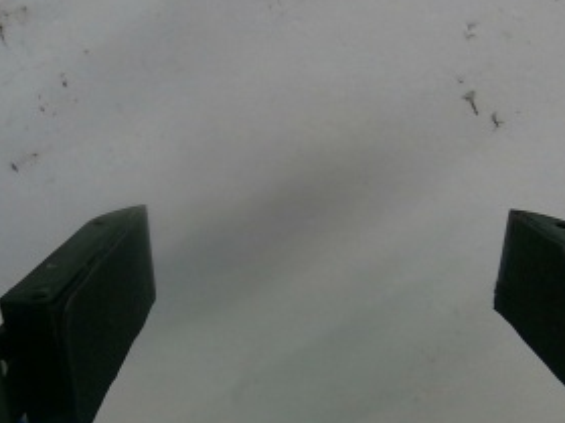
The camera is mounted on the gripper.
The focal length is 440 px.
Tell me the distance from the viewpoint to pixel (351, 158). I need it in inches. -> 5.5 in
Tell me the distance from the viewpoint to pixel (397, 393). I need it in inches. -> 6.4 in
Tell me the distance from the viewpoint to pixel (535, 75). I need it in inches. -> 5.2 in
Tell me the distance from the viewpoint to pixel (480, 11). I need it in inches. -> 5.0 in
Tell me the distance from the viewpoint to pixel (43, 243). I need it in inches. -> 5.7 in
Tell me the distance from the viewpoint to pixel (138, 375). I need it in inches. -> 6.2 in
